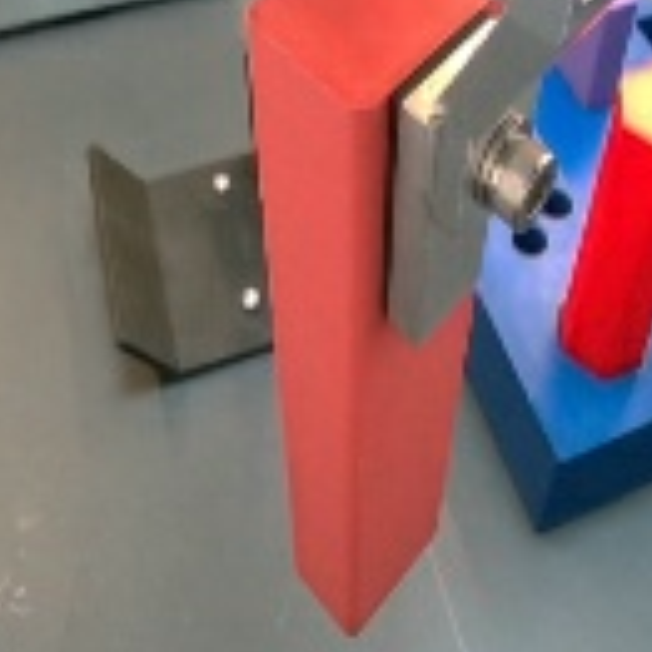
(1) Distance of the spot at (221, 131) from the lens? Round it.
Solution: 0.53 m
(2) Distance of the spot at (435, 599) from the lens? Round it.
Solution: 0.36 m
(3) Distance of the spot at (191, 77) from the lens? Round it.
Solution: 0.56 m
(4) Distance of the spot at (644, 495) from the lens? Round it.
Solution: 0.39 m
(5) Distance of the spot at (92, 599) from the lens? Round it.
Solution: 0.36 m
(6) Distance of the spot at (226, 540) from the lens? Round it.
Solution: 0.38 m
(7) Guess how far the spot at (335, 569) is from the lens. Round it.
Solution: 0.21 m
